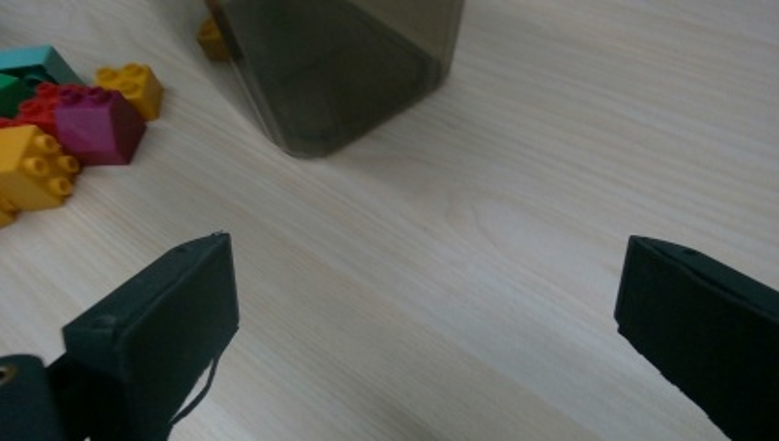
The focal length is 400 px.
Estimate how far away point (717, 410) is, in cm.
6.8
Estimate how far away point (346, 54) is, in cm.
18.2
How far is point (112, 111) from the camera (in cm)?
21.9
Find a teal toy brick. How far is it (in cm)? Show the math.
Location: (33, 63)
Edges: (37, 47), (42, 81)
Size in pixels = √((42 - 37)² + (81 - 47)²) = 34 px
Real size ≈ 2.1 cm
Distance = focal length · real size / size in pixels = 400 · 2.1 / 34 = 24.7 cm
